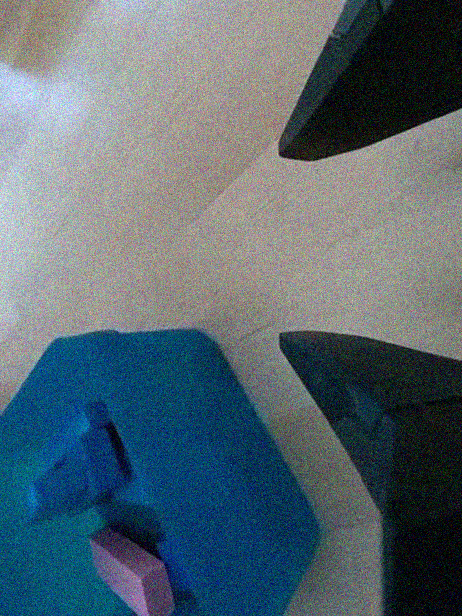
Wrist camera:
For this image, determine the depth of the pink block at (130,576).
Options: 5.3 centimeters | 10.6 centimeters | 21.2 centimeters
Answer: 21.2 centimeters
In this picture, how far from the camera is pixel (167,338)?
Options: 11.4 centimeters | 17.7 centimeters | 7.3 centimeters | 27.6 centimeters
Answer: 17.7 centimeters
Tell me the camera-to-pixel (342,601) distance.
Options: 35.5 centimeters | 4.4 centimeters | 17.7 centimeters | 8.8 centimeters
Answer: 17.7 centimeters
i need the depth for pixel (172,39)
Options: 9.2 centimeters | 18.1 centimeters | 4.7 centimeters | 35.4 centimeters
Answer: 18.1 centimeters
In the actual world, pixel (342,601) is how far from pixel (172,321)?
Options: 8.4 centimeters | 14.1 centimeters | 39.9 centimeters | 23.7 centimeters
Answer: 14.1 centimeters
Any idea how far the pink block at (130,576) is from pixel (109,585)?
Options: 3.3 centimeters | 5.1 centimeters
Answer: 3.3 centimeters
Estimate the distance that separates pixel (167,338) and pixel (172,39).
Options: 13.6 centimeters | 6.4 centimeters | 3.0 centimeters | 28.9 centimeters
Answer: 13.6 centimeters
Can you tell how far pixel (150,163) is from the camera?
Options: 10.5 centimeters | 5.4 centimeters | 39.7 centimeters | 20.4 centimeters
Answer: 20.4 centimeters
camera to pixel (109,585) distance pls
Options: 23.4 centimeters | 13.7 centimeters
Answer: 23.4 centimeters
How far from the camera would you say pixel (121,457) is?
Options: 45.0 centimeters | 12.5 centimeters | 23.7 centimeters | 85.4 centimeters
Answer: 23.7 centimeters
